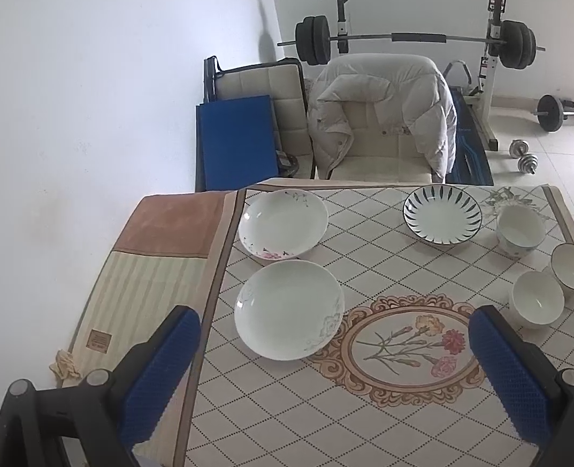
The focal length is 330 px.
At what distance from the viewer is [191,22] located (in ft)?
3.501

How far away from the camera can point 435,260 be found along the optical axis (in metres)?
0.619

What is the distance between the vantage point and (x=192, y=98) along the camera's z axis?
3.860 ft

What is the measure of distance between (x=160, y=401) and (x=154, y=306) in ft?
2.183

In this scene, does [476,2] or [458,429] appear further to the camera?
[476,2]

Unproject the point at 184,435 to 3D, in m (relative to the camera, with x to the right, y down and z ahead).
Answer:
(-0.199, 0.366, 0.498)

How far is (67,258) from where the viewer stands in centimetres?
67.7

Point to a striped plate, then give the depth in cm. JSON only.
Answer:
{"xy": [442, 215], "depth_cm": 68.5}

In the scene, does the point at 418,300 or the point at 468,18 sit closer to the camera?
the point at 418,300

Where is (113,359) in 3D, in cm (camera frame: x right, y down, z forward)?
(-39.6, 28.3, 62.5)

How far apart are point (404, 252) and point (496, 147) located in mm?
1680

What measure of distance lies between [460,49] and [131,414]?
2486 millimetres

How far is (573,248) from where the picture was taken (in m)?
0.481

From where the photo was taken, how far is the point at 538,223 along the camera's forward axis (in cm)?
55.3

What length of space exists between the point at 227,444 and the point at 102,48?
0.963 m

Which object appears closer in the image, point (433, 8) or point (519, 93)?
point (433, 8)

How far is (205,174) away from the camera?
1258mm

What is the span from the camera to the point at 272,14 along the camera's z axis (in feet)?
6.271
